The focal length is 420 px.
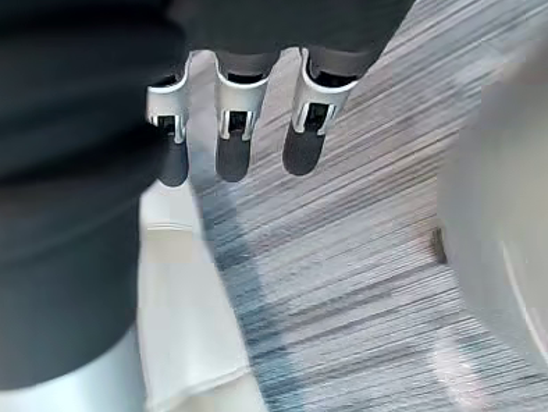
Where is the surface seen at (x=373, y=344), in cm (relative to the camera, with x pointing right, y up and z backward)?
(13.5, -19.2, -61.0)

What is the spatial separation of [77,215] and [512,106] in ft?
0.520

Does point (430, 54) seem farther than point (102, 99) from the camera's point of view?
Yes

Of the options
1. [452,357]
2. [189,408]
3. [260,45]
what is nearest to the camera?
[260,45]

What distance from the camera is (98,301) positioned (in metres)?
0.066

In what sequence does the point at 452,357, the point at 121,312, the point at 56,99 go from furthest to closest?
the point at 452,357, the point at 121,312, the point at 56,99

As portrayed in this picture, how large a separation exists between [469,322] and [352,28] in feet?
1.862

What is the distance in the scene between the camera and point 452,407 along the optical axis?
577 millimetres

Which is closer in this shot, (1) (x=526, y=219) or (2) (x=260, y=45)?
(2) (x=260, y=45)

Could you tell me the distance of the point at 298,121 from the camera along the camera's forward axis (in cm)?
15.4

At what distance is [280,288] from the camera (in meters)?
0.655

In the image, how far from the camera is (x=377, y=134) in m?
0.629

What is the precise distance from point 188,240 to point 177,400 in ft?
0.696

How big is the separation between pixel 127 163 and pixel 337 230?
58.6 centimetres

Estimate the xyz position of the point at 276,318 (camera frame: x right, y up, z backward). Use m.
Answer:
(0.003, -0.173, -0.654)

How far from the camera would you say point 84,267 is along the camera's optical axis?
62 mm

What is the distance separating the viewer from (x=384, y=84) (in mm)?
632

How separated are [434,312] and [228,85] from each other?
531mm

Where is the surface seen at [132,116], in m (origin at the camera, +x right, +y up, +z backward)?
(-0.022, 0.014, -0.064)

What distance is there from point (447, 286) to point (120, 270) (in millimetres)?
584

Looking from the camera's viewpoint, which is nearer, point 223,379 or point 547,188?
point 547,188

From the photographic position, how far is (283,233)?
0.662 m

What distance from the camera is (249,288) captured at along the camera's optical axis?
67.2cm
